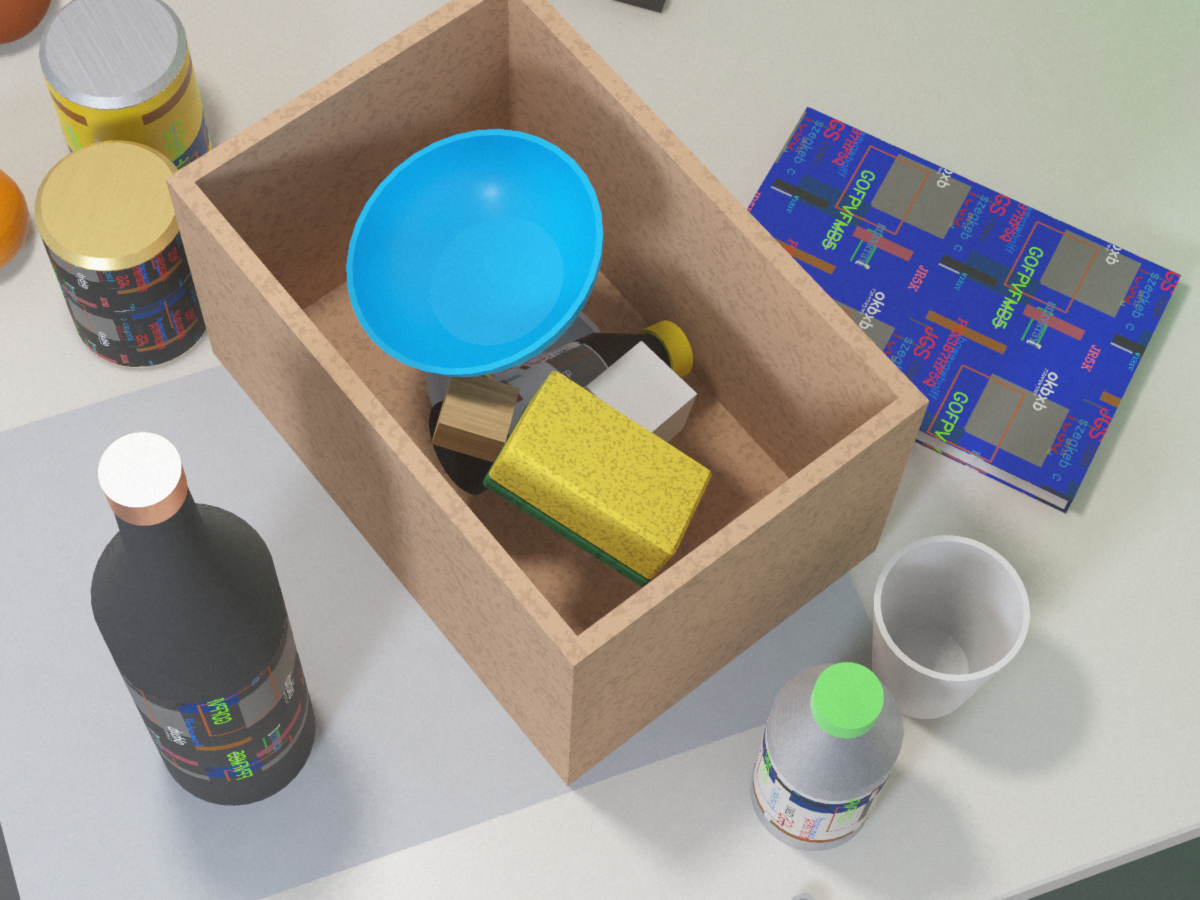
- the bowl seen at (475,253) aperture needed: 12.0cm
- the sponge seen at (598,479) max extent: 8.9cm
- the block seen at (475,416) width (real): 3.2cm
